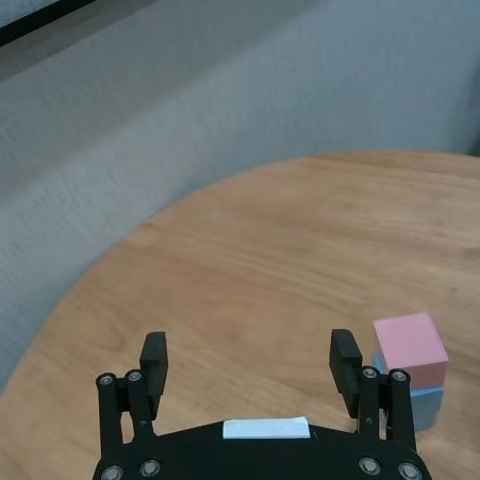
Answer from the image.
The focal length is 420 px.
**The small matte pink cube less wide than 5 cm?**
yes

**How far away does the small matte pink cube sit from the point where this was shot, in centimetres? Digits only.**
22.3

